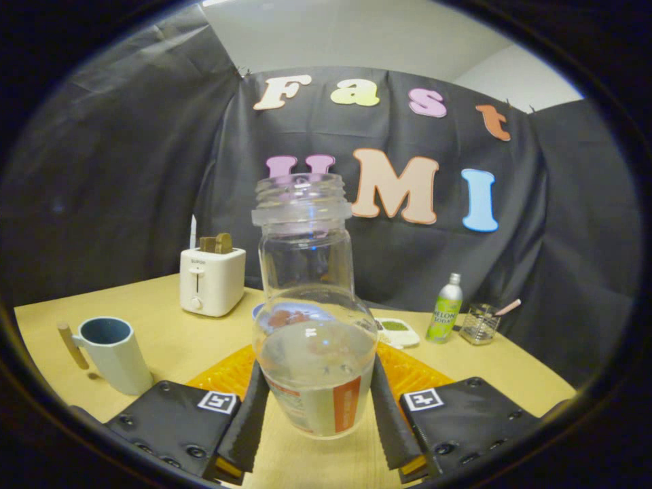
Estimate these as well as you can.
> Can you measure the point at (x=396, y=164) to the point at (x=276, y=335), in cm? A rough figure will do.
Around 91 centimetres
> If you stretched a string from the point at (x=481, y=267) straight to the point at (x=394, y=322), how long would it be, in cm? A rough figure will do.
Around 51 centimetres
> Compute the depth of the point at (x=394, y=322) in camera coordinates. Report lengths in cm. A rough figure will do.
Around 51 centimetres
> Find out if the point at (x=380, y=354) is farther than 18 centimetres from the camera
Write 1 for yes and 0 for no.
0
